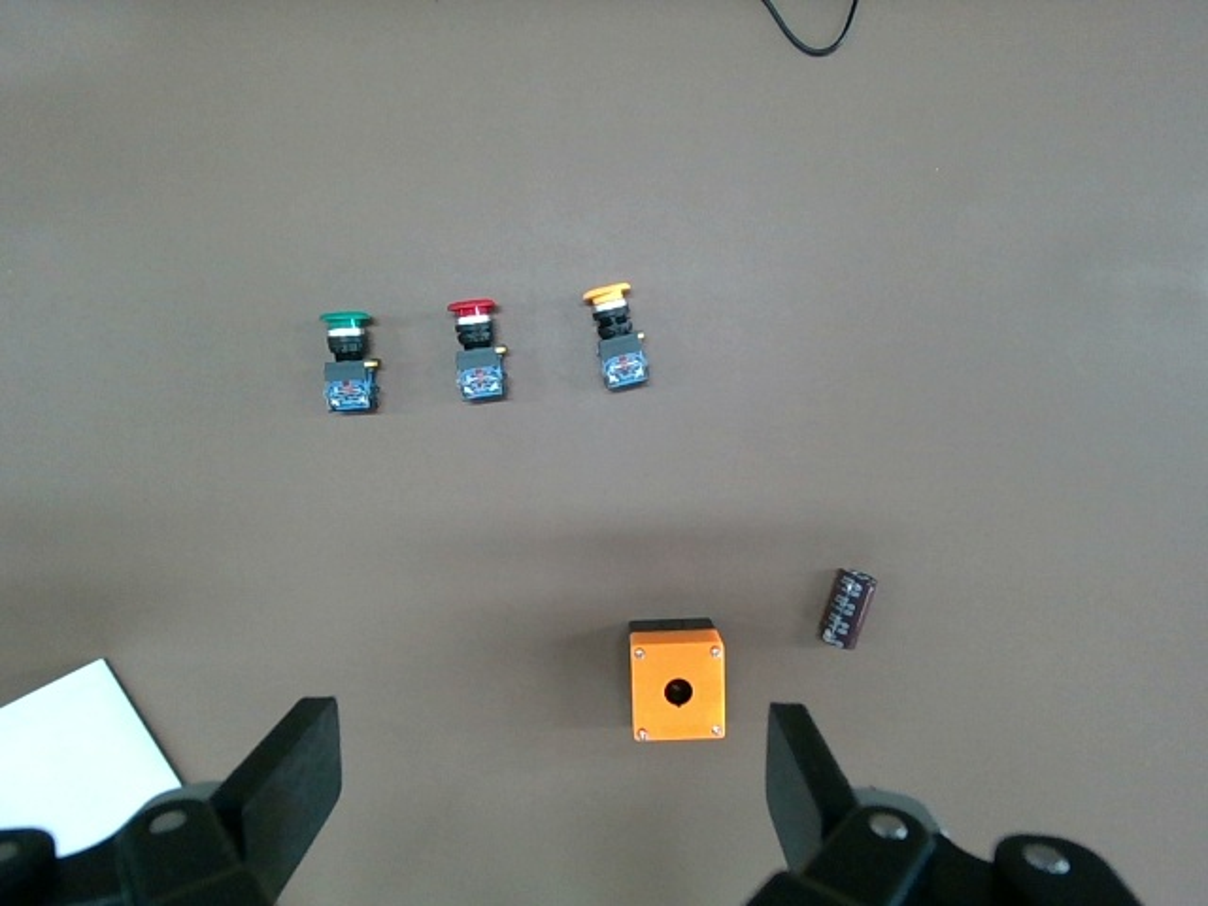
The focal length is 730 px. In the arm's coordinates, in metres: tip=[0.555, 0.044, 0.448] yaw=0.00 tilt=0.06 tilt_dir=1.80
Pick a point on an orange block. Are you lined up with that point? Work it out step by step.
Orange block: at (676, 655)
Where the gripper would land: (598, 497)
Gap right in the image ≈ 0.060 m
Gap up in the image ≈ -0.117 m
Image right, in the arm's axes = (cos(yaw), sin(yaw)) = (cos(0.00), sin(0.00)) = (1.000, 0.000)
Image up, in the arm's axes = (-sin(yaw), cos(yaw)) = (0.000, 1.000)
Move = gap right × image right + gap up × image up = 0.060 × (1.000, 0.000) + (-0.117) × (0.000, 1.000) = (0.060, -0.117) m
New position = tip + move = (0.555, 0.044) + (0.060, -0.117) = (0.615, -0.073) m
Distance to move = √(0.060² + (-0.117)²) = 0.131 m
Lined up (within 0.02 m)? 0.131 ≥ 0.02, so no
